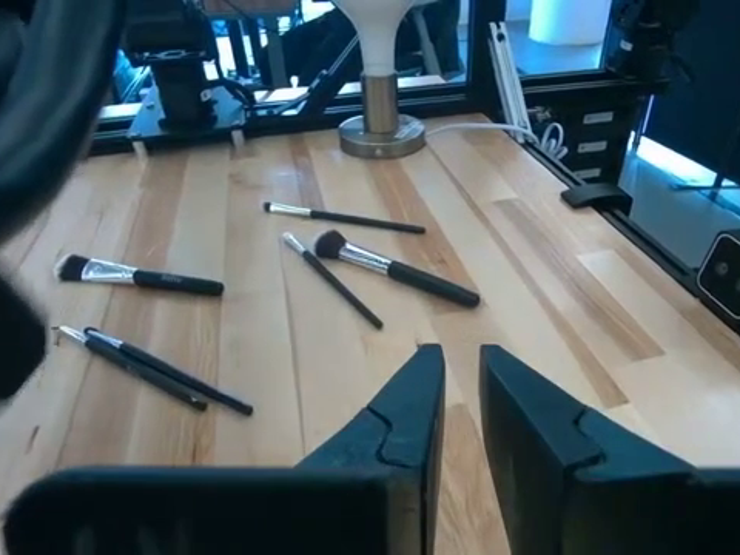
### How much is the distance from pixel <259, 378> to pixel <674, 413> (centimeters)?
23 centimeters

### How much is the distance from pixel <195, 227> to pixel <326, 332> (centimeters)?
19 centimeters

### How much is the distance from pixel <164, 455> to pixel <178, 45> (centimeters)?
44 centimeters

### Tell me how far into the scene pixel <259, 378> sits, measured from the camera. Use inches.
12 inches

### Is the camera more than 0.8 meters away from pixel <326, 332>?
no

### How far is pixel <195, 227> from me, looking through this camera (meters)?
0.45 meters

